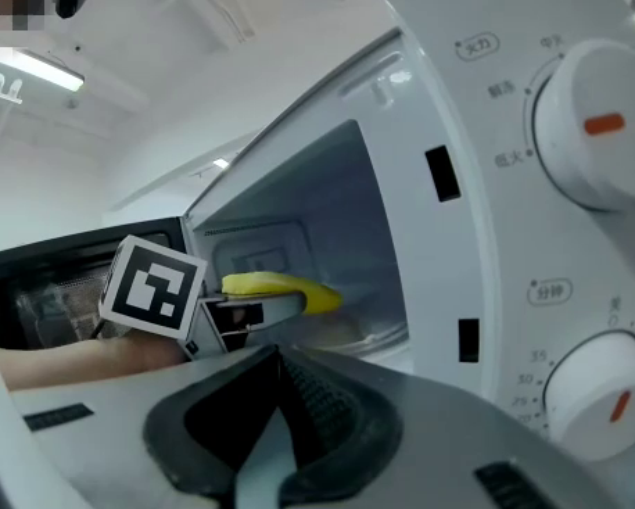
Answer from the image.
Could you estimate how far the spot at x=275, y=56 is from the camera? Round it.
Around 153 centimetres
What's the spatial distance between the spot at x=157, y=314 and the spot at x=275, y=56? Round it.
Around 245 centimetres
i need the depth for the spot at x=183, y=221
Round it.
Around 26 centimetres
